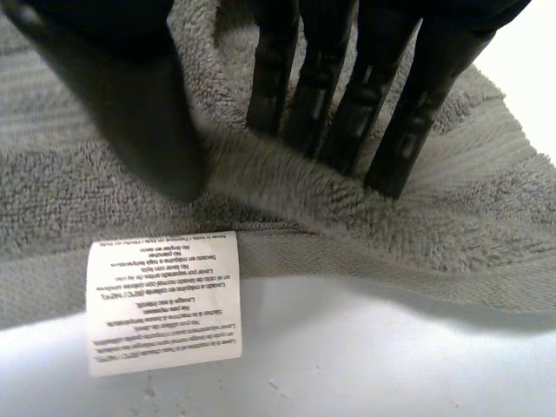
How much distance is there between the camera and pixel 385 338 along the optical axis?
13.4cm

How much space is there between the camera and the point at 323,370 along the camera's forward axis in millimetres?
128

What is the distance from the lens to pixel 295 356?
128 mm

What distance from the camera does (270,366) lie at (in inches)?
4.95

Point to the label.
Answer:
(164, 299)

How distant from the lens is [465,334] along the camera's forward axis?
5.46 inches

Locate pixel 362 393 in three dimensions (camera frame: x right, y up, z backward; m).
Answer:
(0.033, -0.070, -0.127)

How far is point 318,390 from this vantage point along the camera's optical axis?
0.412 feet

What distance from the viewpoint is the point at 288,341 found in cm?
12.9

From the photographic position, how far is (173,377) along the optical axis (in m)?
0.119
